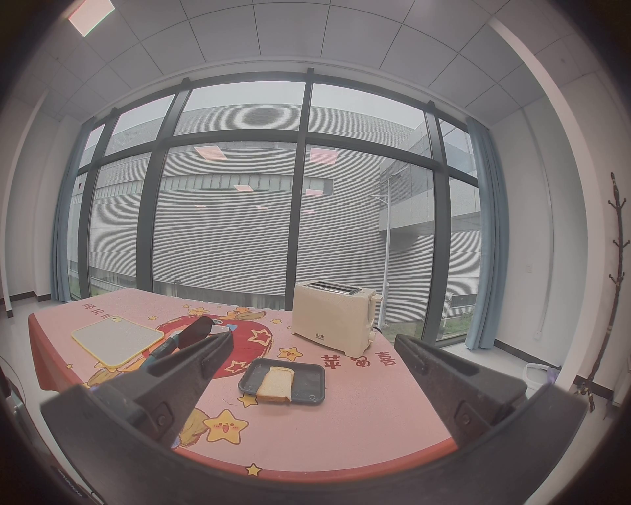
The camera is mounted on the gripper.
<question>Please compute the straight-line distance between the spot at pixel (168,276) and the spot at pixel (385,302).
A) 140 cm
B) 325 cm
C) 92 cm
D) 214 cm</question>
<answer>D) 214 cm</answer>
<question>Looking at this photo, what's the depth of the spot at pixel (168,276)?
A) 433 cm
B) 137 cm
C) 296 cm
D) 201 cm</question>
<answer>B) 137 cm</answer>
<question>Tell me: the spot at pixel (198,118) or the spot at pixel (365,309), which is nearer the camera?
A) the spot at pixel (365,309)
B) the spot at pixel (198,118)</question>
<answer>A) the spot at pixel (365,309)</answer>
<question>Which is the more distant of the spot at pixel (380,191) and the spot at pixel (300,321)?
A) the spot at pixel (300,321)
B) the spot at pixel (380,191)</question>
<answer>B) the spot at pixel (380,191)</answer>
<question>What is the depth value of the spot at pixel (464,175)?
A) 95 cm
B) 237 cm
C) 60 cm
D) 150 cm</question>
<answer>D) 150 cm</answer>
